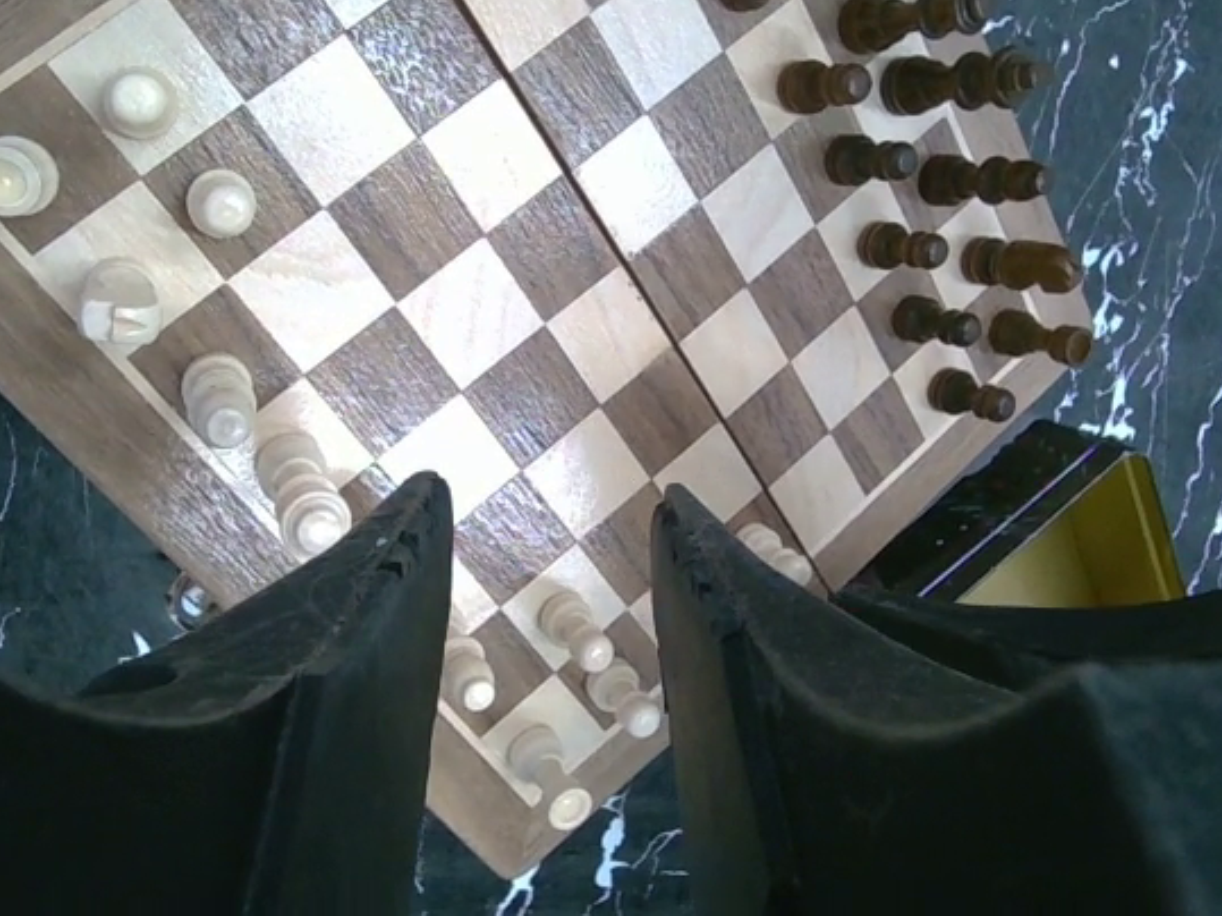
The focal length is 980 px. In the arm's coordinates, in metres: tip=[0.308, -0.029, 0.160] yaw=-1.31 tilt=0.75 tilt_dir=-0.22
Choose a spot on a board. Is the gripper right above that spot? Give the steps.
Board: at (456, 314)
Spot straight below the gripper: (367, 353)
Offset right in the image ≈ 0.024 m
Offset up in the image ≈ 0.009 m
Image right, in the arm's axes = (cos(yaw), sin(yaw)) = (cos(-1.31), sin(-1.31)) = (0.258, -0.966)
Image up, in the arm's axes = (-sin(yaw), cos(yaw)) = (0.966, 0.258)
Move = offset right × image right + offset up × image up = 0.024 × (0.258, -0.966) + 0.009 × (0.966, 0.258) = (0.015, -0.021) m
Target = tip + move = (0.308, -0.029) + (0.015, -0.021) = (0.323, -0.050) m
Length of the move = √(0.015² + (-0.021)²) = 0.026 m
Lined up (within 0.02 m)? 0.026 ≥ 0.02, so no
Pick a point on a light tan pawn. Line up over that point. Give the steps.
Light tan pawn: at (536, 751)
Spot straight below the gripper: (367, 353)
Offset right in the image ≈ 0.046 m
Offset up in the image ≈ -0.127 m
Image right, in the arm's axes = (cos(yaw), sin(yaw)) = (cos(-1.31), sin(-1.31)) = (0.258, -0.966)
Image up, in the arm's axes = (-sin(yaw), cos(yaw)) = (0.966, 0.258)
Move = offset right × image right + offset up × image up = 0.046 × (0.258, -0.966) + (-0.127) × (0.966, 0.258) = (-0.111, -0.077) m
Target = tip + move = (0.308, -0.029) + (-0.111, -0.077) = (0.197, -0.106) m
Length of the move = √((-0.111)² + (-0.077)²) = 0.135 m
Already lined up (within 0.02 m)? 0.135 ≥ 0.02, so no
